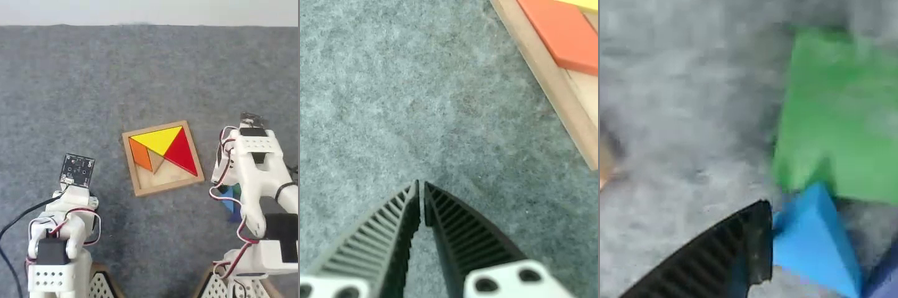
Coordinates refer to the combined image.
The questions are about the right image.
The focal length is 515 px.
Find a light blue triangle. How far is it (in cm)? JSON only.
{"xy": [814, 243], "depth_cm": 12.3}
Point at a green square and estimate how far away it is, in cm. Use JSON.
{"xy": [874, 123], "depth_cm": 11.3}
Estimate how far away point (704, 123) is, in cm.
11.9
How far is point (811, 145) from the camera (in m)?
0.12
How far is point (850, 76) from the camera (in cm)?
10.8
